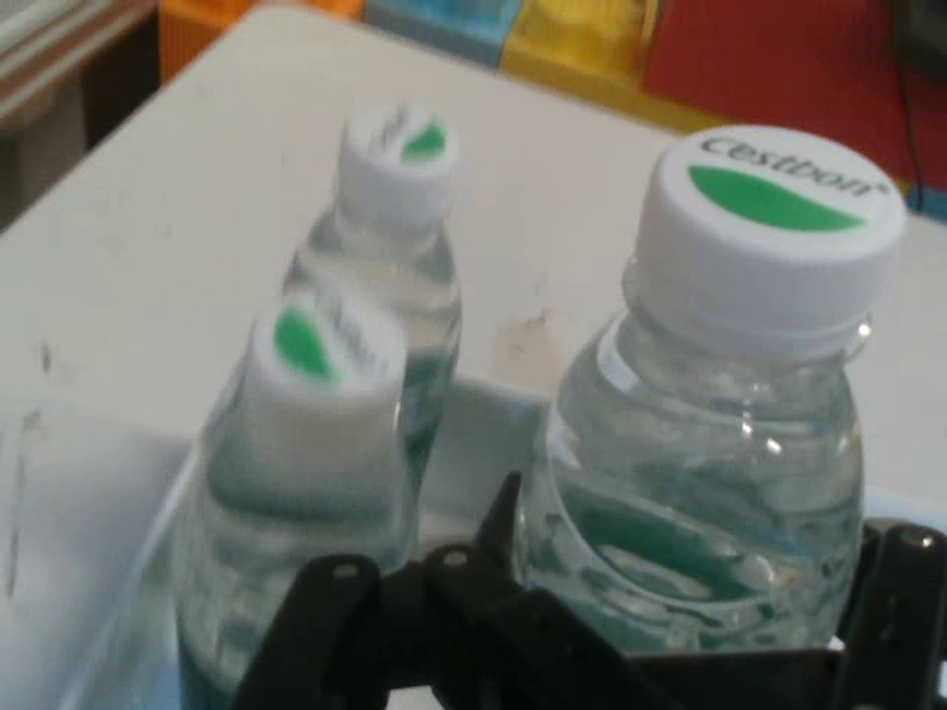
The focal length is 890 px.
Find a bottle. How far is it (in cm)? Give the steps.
Pixel: (301, 479)
Opposite edges: (185, 502), (411, 487)
Span in pixels = √((411 - 185)² + (502 - 487)²) = 226 px
True span ≈ 5.2 cm
Distance = focal length × true span / span in pixels = 890 × 5.2 / 226 = 20.5 cm
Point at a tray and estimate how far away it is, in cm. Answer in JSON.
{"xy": [484, 440], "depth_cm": 35.6}
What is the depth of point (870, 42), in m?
0.86
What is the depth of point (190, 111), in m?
0.55
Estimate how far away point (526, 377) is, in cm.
45.8
